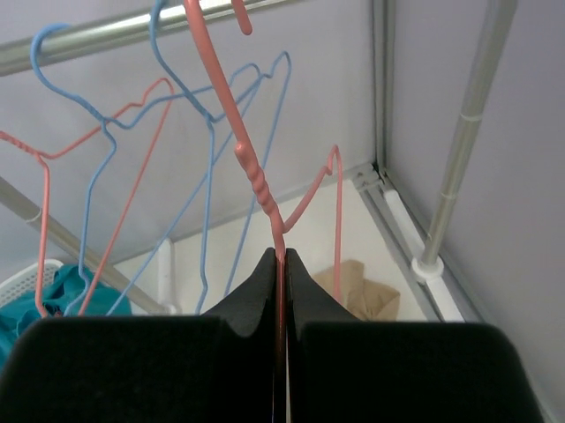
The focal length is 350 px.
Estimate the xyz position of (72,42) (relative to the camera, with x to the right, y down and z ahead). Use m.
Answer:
(-0.148, -0.119, 0.236)

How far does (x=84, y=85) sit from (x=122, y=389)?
1.926 feet

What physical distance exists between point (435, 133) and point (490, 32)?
306 mm

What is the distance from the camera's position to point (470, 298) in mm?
608

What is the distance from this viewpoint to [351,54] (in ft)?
1.948

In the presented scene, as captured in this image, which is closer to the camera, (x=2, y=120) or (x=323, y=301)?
(x=323, y=301)

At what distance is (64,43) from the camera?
236 millimetres

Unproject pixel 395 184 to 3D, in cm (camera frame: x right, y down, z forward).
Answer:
(24.2, -6.5, 77.0)

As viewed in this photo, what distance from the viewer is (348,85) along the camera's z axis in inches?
25.19

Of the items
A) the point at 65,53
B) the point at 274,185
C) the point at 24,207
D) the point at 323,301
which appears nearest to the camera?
the point at 323,301

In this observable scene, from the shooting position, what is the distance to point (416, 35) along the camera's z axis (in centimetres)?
51.8

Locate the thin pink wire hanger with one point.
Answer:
(256, 181)

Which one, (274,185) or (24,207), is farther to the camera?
(274,185)

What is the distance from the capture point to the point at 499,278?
20.82 inches

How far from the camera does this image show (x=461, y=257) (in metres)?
0.623

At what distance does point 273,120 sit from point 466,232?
395 mm

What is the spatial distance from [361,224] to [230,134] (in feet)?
1.049

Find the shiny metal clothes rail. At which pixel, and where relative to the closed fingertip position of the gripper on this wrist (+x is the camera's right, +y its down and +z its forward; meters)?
(97,40), offset (-0.129, -0.137, 0.087)

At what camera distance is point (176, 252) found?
30.83 inches
